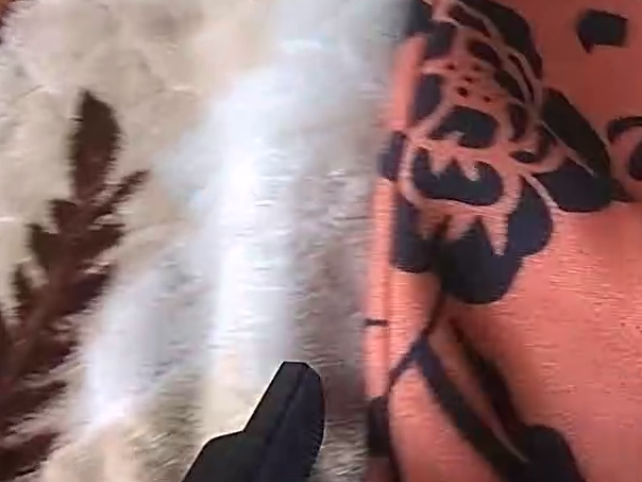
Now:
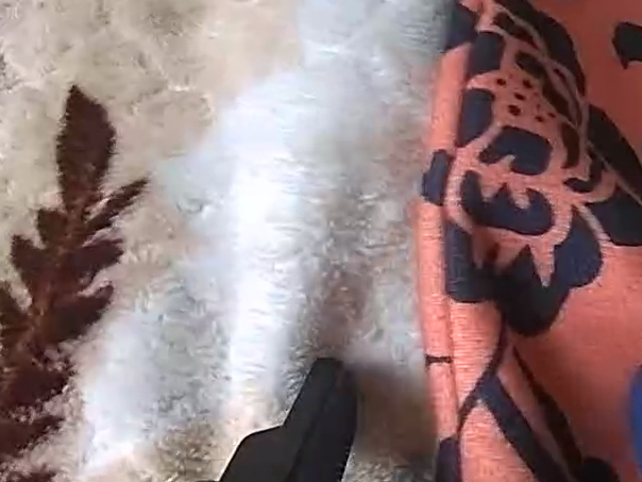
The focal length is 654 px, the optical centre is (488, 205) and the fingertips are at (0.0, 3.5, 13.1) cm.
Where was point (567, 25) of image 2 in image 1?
[525, 13]
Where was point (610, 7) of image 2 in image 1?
out of view
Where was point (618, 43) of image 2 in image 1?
[582, 29]
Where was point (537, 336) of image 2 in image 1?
[485, 304]
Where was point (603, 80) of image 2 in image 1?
[563, 64]
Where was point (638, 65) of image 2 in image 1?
[603, 49]
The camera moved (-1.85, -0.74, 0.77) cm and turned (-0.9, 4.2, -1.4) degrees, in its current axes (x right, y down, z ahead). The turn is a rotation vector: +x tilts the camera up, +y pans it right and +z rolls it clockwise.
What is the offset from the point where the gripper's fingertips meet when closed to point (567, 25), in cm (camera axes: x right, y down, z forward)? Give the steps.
In image 1: (525, 13)
Lens distortion: small
Without the rotation = (525, 13) rotated by (0.9, -4.2, 1.4) degrees = (482, 3)
Shift in x = 482 - 567 = -85 px
Pixels from centre = 482 - 488 = -6 px
Depth = (focal length * move right - pixels from centre * move ahead) / shift = (654 * (-1.85) - (-6) * 0.77) / (-85) = (-1209.9 - (-4.62)) / (-85) = -1205.28 / (-85) = 14.2 cm
Right of the camera: about 1.8 cm
Down from the camera: about -4.1 cm
From the fingertips = (right, down, depth) - fingertips = (1.8, -4.1, 14.2) - (0.0, 3.5, 13.1) = (1.8, -7.6, 1.1) cm
Between the fingers? no
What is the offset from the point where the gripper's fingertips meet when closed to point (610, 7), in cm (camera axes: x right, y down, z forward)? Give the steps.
In image 1: out of view, so can't triangulate
Estimated depth: about 15.8 cm
Right of the camera: about 3.1 cm
Down from the camera: about -5.0 cm
From the fingertips = (right, down, depth) - fingertips = (3.1, -5.0, 15.8) - (0.0, 3.5, 13.1) = (3.1, -8.5, 2.7) cm
Between the fingers? no
